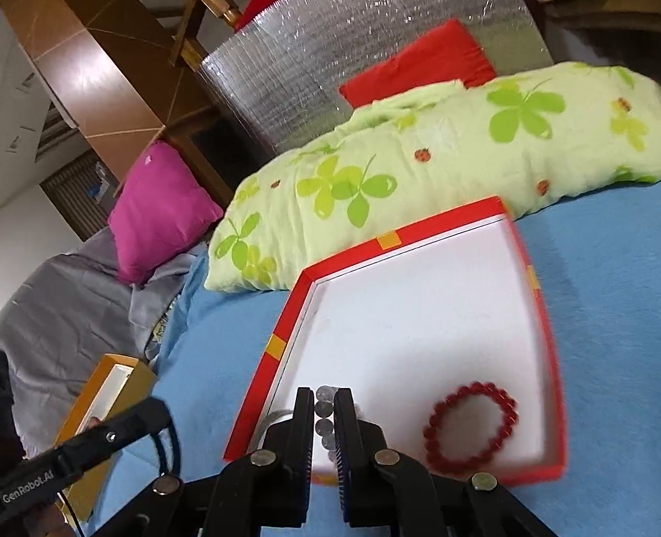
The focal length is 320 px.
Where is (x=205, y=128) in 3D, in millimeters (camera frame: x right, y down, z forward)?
(-420, -495, 947)

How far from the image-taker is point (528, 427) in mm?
145

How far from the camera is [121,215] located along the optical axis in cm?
84.6

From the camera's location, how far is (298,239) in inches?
17.19

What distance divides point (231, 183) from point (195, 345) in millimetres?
641

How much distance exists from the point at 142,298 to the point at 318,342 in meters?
0.598

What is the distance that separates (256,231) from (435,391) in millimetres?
354

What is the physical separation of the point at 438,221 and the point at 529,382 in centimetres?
20.5

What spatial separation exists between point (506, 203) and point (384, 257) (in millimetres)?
157

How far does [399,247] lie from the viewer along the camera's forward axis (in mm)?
361

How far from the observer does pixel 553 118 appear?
24.3 centimetres

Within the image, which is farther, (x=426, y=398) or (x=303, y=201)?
(x=303, y=201)

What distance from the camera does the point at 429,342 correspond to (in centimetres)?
24.2

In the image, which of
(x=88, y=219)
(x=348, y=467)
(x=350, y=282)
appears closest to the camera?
(x=348, y=467)

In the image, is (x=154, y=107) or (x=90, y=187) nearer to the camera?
(x=154, y=107)

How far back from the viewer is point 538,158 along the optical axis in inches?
10.15

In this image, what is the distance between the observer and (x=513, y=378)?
0.175m

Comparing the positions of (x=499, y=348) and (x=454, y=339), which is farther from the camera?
(x=454, y=339)

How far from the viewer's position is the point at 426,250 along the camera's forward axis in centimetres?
33.6

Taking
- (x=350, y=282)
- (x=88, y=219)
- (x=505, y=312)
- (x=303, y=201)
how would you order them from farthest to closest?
(x=88, y=219), (x=303, y=201), (x=350, y=282), (x=505, y=312)

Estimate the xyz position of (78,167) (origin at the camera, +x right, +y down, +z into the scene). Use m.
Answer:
(-3.740, -1.718, 3.453)

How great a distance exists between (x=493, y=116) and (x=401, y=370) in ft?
0.936

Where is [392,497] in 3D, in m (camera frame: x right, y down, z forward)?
(0.016, 0.056, 0.061)
